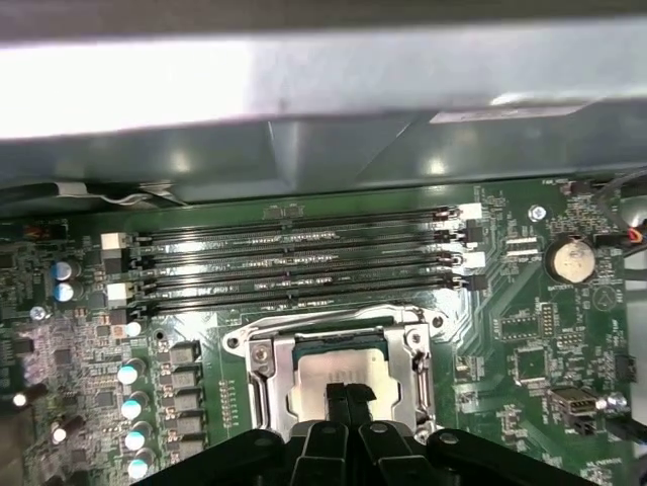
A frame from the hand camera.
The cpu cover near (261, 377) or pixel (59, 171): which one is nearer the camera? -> Pixel (59, 171).
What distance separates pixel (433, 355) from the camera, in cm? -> 18.7 cm.
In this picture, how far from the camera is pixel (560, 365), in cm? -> 19.2 cm.
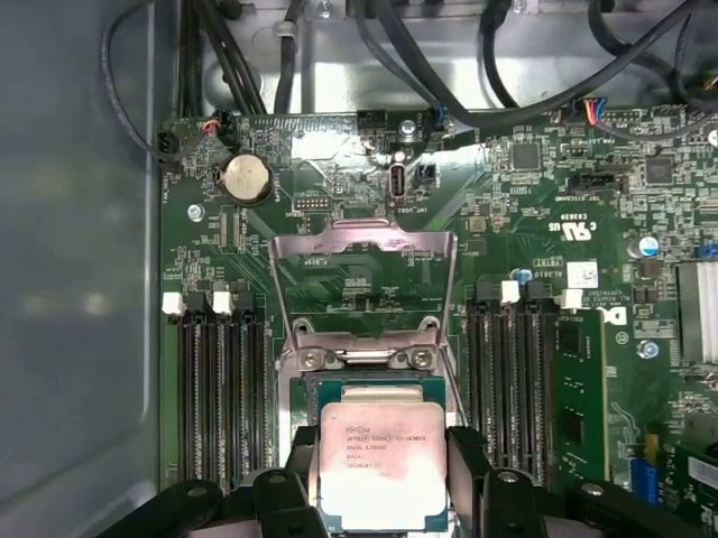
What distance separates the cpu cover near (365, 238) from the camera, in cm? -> 19.2 cm.
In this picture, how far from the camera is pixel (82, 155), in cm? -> 14.8 cm.
